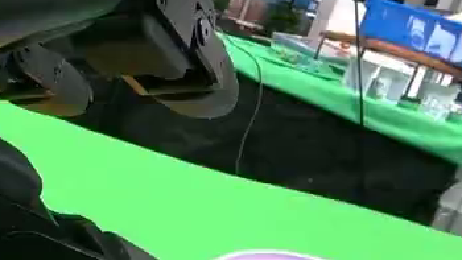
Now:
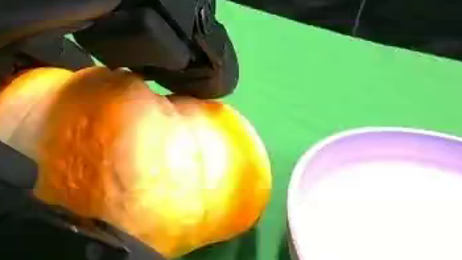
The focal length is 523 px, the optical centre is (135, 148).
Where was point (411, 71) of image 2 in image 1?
[280, 203]
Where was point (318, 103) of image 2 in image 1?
[208, 230]
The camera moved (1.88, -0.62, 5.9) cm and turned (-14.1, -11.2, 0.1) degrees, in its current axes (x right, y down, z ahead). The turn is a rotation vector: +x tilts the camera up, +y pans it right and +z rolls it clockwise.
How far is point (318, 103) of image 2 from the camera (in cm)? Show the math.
Same point in image 1: (208, 230)
Lens distortion: small
Without the rotation = (208, 230) rotated by (14.1, 11.2, -0.1) degrees = (316, 101)
Parallax in x = 316 - 318 = -2 px, too small to triangulate
Depth by eye ≈ 30.8 cm
